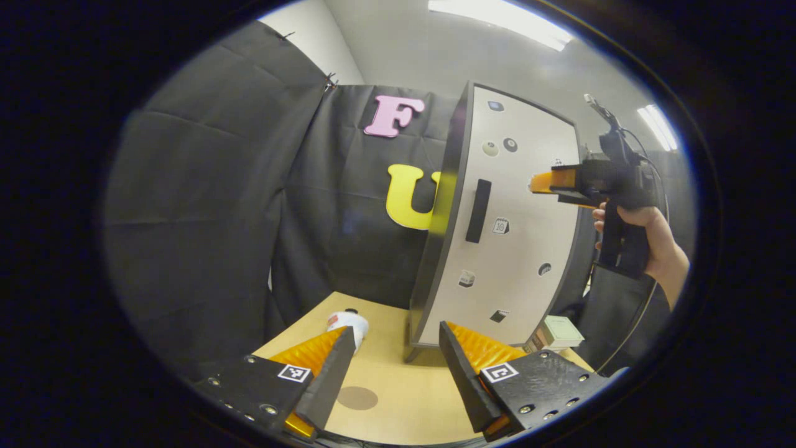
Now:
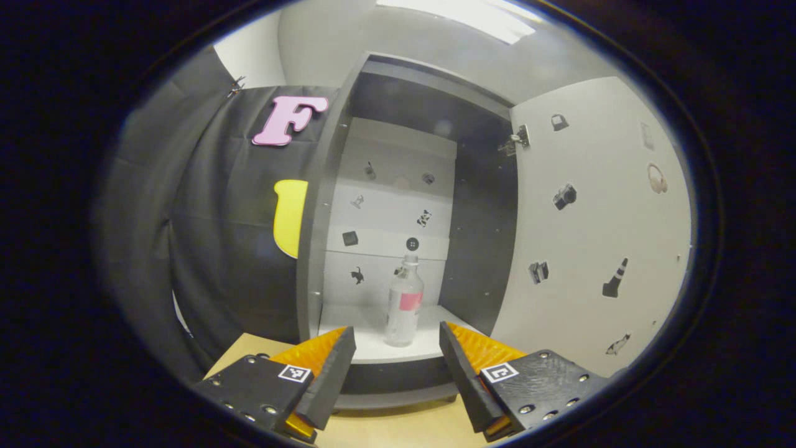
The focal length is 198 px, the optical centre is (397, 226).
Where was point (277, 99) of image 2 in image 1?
[379, 98]
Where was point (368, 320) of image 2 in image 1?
hidden
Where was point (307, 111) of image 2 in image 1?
[408, 110]
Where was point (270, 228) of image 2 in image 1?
[384, 201]
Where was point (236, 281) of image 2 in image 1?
[343, 245]
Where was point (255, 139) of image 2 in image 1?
[366, 130]
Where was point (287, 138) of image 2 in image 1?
[395, 131]
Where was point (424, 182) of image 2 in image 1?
hidden
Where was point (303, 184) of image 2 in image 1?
[414, 169]
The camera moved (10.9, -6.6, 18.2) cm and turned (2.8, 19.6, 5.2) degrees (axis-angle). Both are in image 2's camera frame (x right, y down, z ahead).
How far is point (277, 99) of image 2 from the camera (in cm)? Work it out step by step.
In image 1: (379, 98)
Lens distortion: too large to triangulate
Depth: about 63.0 cm
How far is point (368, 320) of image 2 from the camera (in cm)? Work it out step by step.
In image 1: hidden, so can't triangulate
Depth: about 42.6 cm
